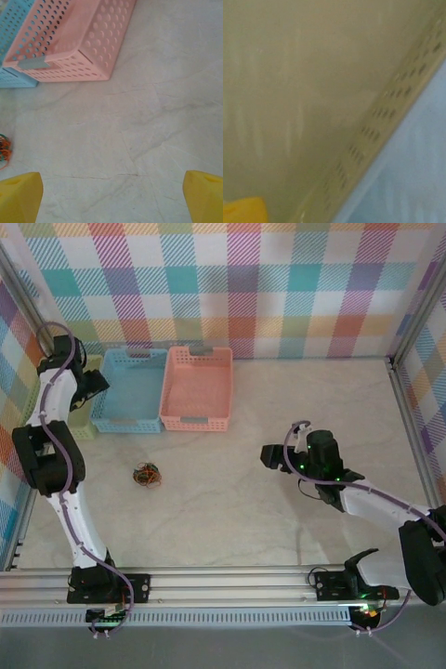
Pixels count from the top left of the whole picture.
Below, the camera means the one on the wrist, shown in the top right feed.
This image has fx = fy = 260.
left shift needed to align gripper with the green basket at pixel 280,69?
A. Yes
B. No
A
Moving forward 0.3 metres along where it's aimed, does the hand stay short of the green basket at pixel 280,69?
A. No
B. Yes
A
